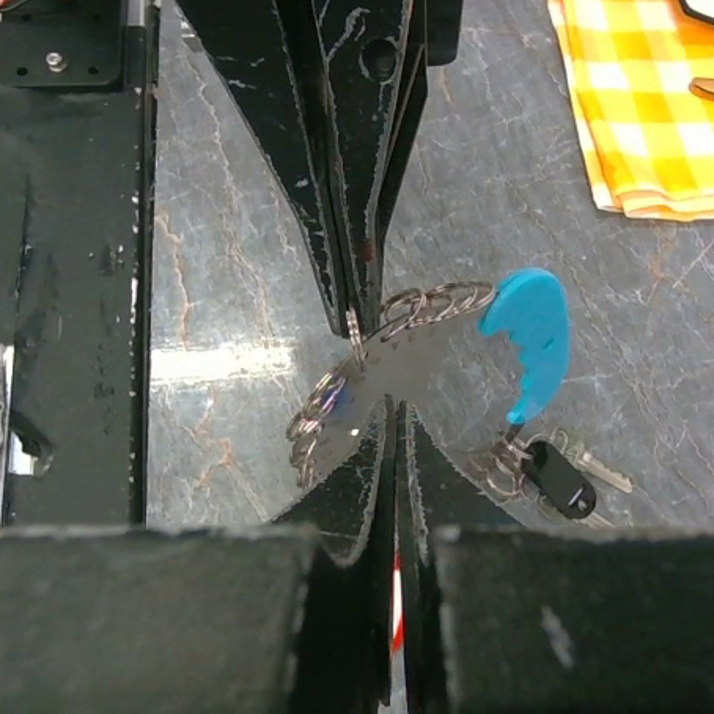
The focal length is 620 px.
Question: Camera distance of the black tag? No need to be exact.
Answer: Around 323mm.

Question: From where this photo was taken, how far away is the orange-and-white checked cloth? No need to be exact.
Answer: Close to 390mm.

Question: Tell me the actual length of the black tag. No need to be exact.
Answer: 47mm end to end.

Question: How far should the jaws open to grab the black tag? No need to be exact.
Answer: Looks like 21mm.

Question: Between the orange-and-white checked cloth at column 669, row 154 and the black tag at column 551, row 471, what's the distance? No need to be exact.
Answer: roughly 218mm

